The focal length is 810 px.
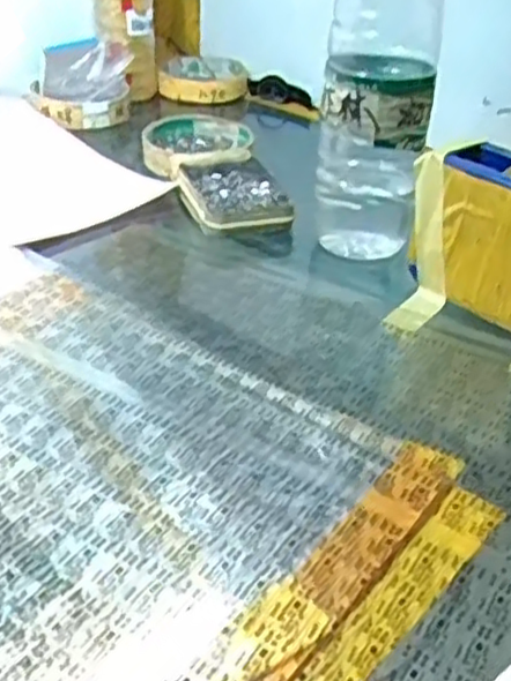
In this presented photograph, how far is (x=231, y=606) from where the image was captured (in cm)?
27.8

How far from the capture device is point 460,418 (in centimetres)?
37.1

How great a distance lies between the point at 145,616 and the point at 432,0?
35.9cm

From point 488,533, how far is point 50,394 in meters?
0.200

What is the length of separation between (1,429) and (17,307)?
0.101 m

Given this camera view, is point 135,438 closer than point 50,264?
Yes

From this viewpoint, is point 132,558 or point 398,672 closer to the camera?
point 398,672

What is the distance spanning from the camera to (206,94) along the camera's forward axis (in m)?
0.770

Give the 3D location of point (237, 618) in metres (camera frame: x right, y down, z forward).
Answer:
(-0.006, 0.094, 0.275)

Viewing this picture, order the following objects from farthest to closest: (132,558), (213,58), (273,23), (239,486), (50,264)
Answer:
1. (213,58)
2. (273,23)
3. (50,264)
4. (239,486)
5. (132,558)

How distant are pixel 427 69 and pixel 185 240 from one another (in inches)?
7.29

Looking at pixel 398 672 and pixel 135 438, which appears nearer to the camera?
pixel 398 672

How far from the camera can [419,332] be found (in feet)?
1.453

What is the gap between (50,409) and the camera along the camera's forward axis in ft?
1.195

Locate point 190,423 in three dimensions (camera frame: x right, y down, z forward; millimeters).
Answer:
(-29, 36, 360)

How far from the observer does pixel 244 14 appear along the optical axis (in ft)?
2.573

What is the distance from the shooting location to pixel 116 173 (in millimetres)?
615

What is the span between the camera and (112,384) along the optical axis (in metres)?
0.380

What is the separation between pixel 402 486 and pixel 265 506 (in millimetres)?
58

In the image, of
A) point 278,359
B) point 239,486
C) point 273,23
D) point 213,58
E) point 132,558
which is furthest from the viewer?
point 213,58

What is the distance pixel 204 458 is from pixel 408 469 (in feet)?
0.282

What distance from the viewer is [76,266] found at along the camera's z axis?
0.483 meters

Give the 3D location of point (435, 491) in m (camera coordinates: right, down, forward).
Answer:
(0.073, 0.062, 0.328)
